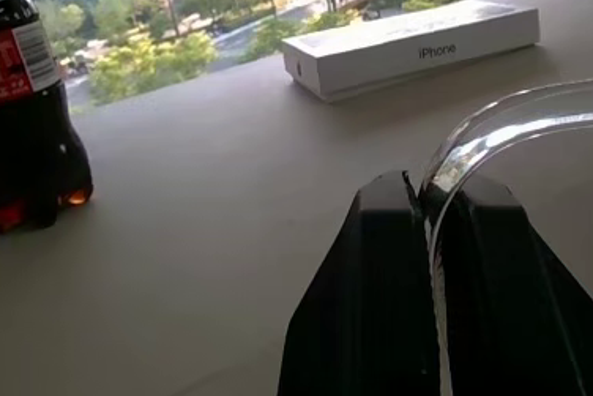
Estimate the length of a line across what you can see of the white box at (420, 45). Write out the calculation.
Physical size ~ 18.9 cm
Opposite edges: (290, 73), (538, 20)
Size in pixels = sqrt((538 - 290)**2 + (73 - 20)**2) = 254 px
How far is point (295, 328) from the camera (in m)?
0.069
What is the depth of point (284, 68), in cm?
51.3
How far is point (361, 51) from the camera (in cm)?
41.8
